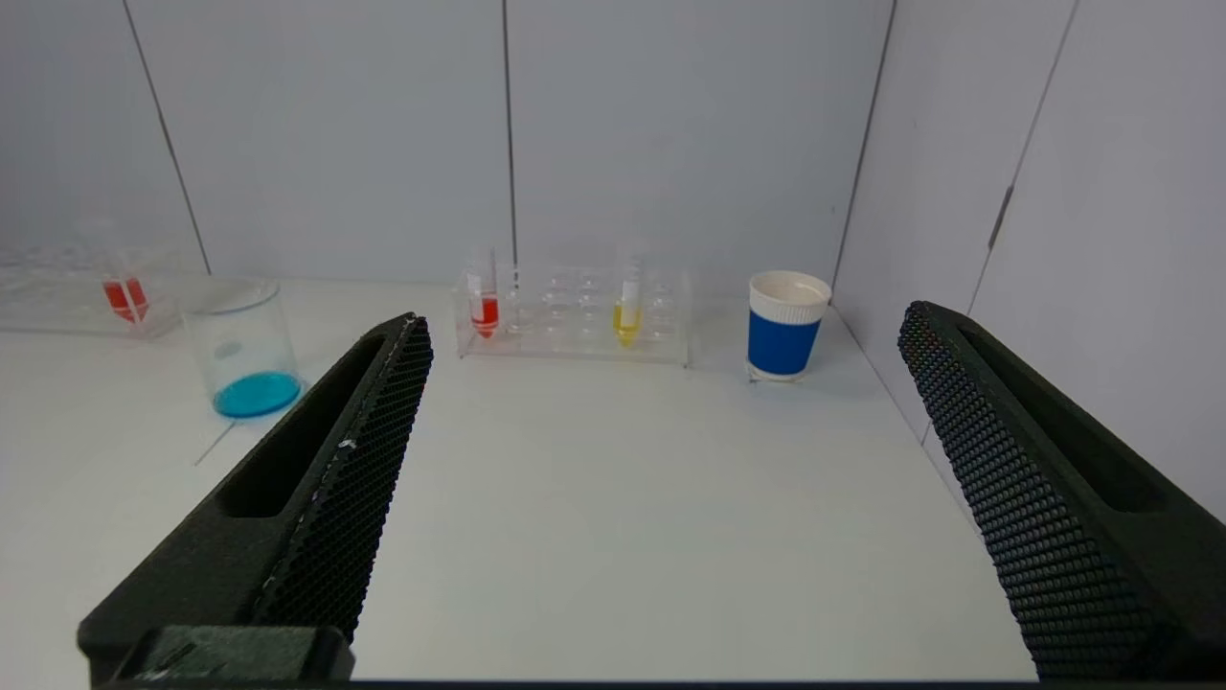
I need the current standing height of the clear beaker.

It stands 10.3 cm high.

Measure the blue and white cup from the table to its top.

It's 8.8 cm tall.

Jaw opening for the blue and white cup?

About 6.4 cm.

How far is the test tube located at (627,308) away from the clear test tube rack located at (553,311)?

They're about 12.5 cm apart.

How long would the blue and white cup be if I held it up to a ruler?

Around 10.9 cm long.

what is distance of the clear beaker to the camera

Around 49.1 cm.

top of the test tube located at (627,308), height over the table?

Its top is 9.9 cm up.

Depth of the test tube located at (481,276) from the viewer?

60.4 cm or so.

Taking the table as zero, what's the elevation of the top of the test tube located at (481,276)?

It reaches 10.2 cm.

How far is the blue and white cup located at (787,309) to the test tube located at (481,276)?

Around 29.1 cm.

